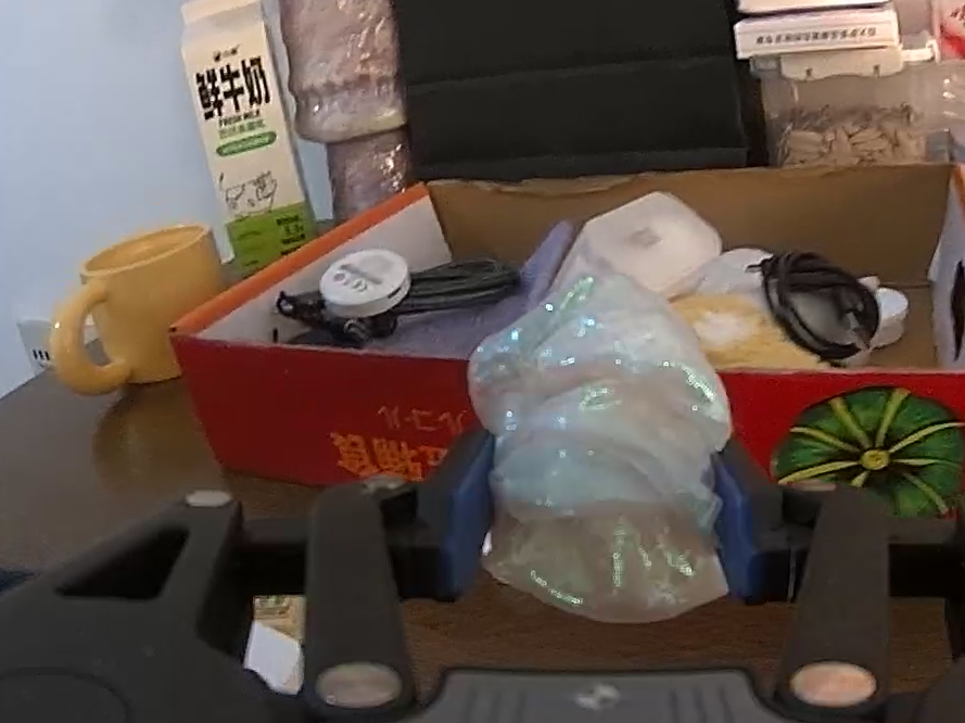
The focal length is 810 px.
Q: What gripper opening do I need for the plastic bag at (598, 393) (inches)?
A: 1.5
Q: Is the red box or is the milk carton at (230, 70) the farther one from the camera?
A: milk carton
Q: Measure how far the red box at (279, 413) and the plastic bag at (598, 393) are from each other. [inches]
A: 8.8
